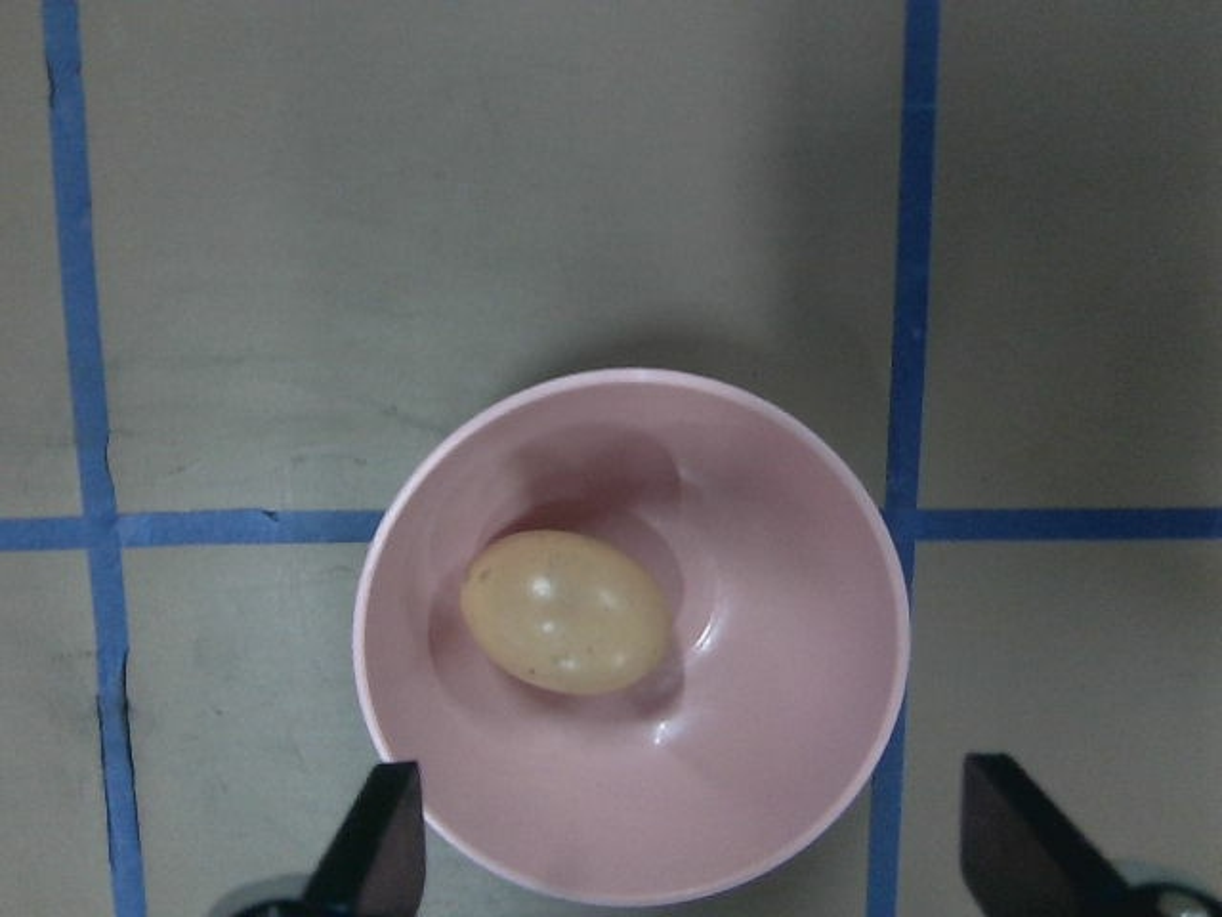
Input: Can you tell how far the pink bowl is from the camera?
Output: 25.0 cm
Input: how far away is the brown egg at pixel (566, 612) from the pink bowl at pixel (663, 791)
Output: 6.2 cm
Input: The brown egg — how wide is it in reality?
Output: 5.8 cm
